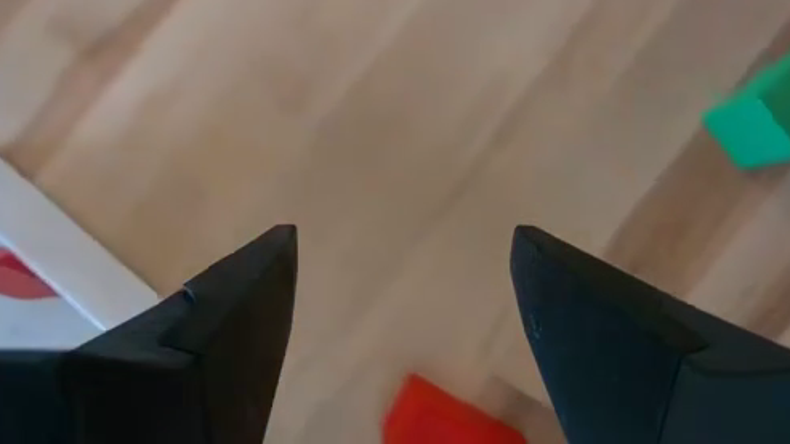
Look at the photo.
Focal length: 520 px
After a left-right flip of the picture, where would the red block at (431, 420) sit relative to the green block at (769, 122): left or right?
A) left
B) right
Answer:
B
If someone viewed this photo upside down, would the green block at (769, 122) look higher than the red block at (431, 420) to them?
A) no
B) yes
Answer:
A
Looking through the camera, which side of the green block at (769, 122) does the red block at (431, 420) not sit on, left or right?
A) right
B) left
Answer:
A
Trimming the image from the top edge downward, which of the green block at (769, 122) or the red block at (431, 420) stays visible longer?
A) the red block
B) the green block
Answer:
A
